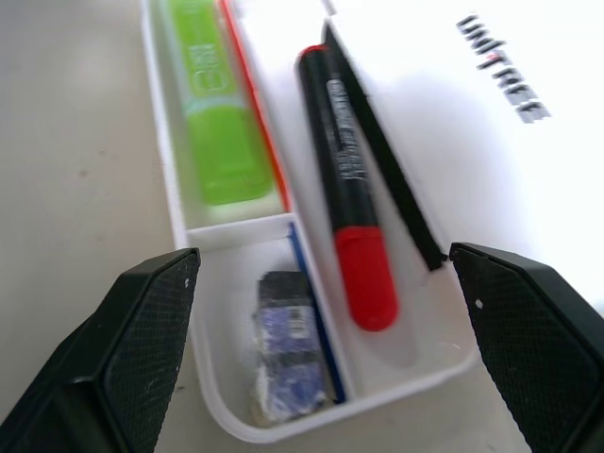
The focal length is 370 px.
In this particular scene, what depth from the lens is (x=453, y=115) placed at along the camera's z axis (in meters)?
0.137

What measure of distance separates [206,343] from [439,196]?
0.093m

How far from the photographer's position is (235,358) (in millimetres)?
119

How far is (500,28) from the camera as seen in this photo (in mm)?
131

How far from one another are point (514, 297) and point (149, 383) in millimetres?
72

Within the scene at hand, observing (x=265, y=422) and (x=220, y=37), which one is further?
(x=220, y=37)

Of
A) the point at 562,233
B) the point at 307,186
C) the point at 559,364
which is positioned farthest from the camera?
the point at 307,186

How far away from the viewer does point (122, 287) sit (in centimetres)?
6.9

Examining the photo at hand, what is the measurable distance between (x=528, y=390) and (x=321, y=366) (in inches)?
2.13

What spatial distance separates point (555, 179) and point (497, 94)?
0.036 meters

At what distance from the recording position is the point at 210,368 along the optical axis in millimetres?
109

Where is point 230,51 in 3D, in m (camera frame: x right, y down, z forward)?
(-0.028, -0.075, 0.158)

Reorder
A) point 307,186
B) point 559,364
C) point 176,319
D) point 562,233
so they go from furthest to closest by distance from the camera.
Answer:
point 307,186 > point 562,233 > point 176,319 > point 559,364

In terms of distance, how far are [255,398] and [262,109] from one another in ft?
0.338

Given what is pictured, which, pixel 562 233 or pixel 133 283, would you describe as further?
pixel 562 233

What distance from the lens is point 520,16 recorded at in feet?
0.416

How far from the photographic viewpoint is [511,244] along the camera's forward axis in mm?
117

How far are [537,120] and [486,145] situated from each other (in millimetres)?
16

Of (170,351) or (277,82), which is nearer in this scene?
(170,351)

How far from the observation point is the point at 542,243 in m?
0.112

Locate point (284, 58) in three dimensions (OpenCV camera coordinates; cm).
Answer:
(-0.6, -8.1, 17.9)

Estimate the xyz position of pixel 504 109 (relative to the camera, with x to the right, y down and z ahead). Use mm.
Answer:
(71, -40, 126)

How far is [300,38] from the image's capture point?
0.188m
